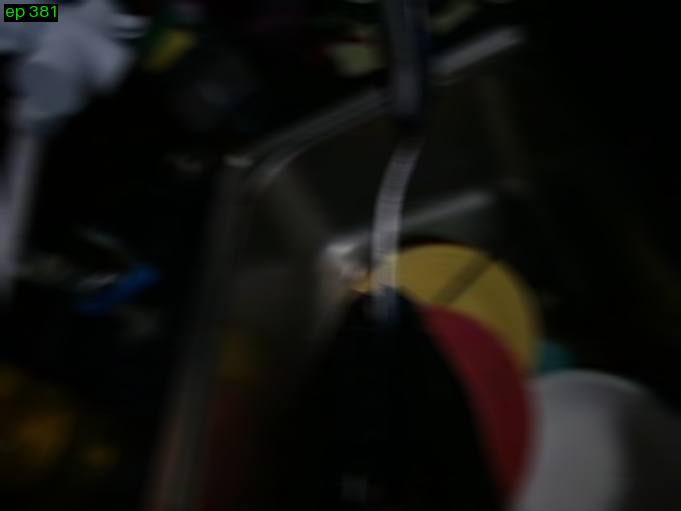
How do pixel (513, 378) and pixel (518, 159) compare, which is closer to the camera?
pixel (513, 378)
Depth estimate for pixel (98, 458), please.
308 millimeters
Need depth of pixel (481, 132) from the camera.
478 millimeters
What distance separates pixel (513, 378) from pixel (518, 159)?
261 millimeters
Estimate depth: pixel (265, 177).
485 millimeters
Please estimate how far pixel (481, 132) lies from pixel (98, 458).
468 millimeters
